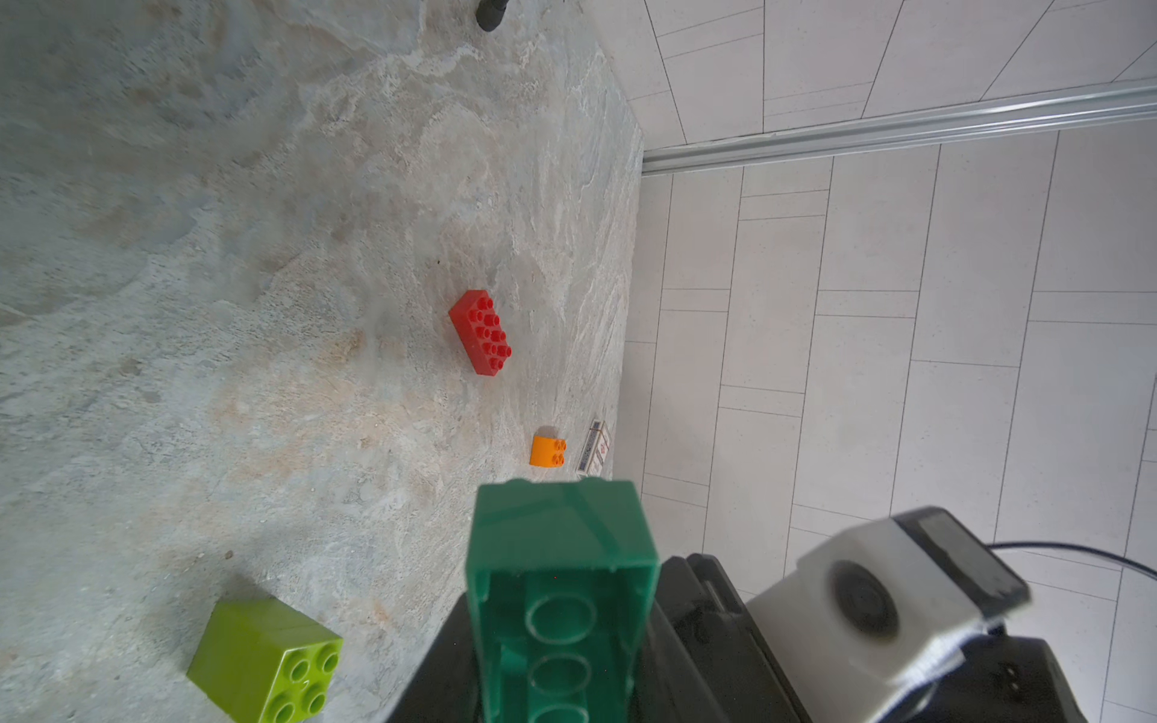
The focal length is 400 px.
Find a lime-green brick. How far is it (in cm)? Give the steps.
Pixel: (267, 656)
Edge pixels: (202, 638), (327, 690)
Apparent size = √((327 − 202)² + (690 − 638)²) = 135 px
Physical size ≈ 6.3 cm
Depth = focal length × physical size ÷ apparent size = 400 × 6.3 ÷ 135 = 18.7 cm
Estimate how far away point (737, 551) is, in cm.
71.4
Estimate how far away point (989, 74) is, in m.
0.482
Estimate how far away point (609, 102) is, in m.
0.537
